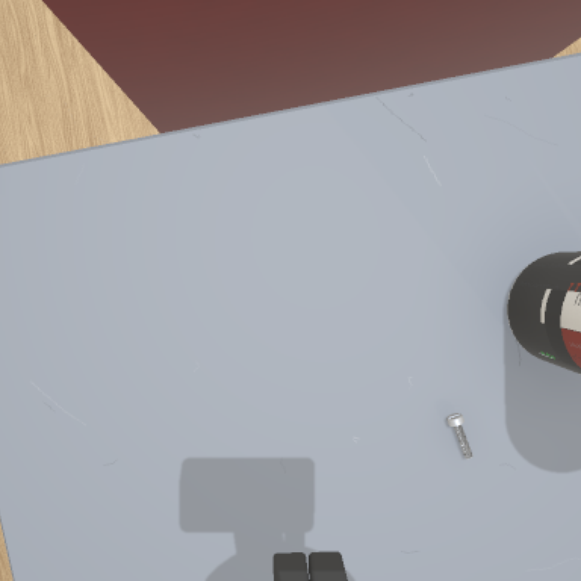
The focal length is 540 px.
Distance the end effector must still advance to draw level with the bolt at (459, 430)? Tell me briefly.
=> About 10.5 centimeters along the axis.
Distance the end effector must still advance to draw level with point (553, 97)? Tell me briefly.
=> About 11.4 centimeters along the axis.
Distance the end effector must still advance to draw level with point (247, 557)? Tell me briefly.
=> About 11.0 centimeters along the axis.
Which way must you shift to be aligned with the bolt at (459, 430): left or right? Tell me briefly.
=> right
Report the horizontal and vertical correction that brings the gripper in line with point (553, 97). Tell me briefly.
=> Translate 12.4 centimeters to the right and 16.3 centimeters up.
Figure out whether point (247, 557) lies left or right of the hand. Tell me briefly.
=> left
